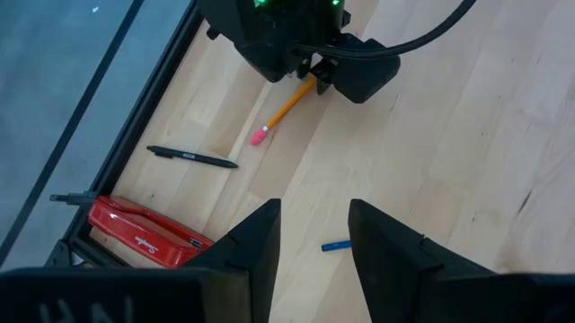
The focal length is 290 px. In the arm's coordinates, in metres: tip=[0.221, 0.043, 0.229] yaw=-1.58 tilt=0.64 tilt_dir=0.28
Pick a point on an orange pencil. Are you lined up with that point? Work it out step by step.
Orange pencil: at (260, 134)
Going straight down, the gripper lands at: (343, 232)
Offset right in the image ≈ -0.102 m
Offset up in the image ≈ 0.127 m
Image right, in the arm's axes = (cos(yaw), sin(yaw)) = (cos(-1.58), sin(-1.58)) = (-0.009, -1.000)
Image up, in the arm's axes = (-sin(yaw), cos(yaw)) = (1.000, -0.009)
Move = offset right × image right + offset up × image up = -0.102 × (-0.009, -1.000) + 0.127 × (1.000, -0.009) = (0.128, 0.101) m
Target = tip + move = (0.221, 0.043) + (0.128, 0.101) = (0.349, 0.144) m
Length of the move = √(0.128² + 0.101²) = 0.163 m
Lined up (within 0.02 m)? 0.163 ≥ 0.02, so no
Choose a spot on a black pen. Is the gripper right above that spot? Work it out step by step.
Black pen: at (163, 152)
Going straight down, the gripper lands at: (343, 232)
Offset right in the image ≈ -0.248 m
Offset up in the image ≈ 0.113 m
Image right, in the arm's axes = (cos(yaw), sin(yaw)) = (cos(-1.58), sin(-1.58)) = (-0.009, -1.000)
Image up, in the arm's axes = (-sin(yaw), cos(yaw)) = (1.000, -0.009)
Move = offset right × image right + offset up × image up = -0.248 × (-0.009, -1.000) + 0.113 × (1.000, -0.009) = (0.115, 0.247) m
Target = tip + move = (0.221, 0.043) + (0.115, 0.247) = (0.336, 0.290) m
Length of the move = √(0.115² + 0.247²) = 0.272 m
Lined up (within 0.02 m)? 0.272 ≥ 0.02, so no
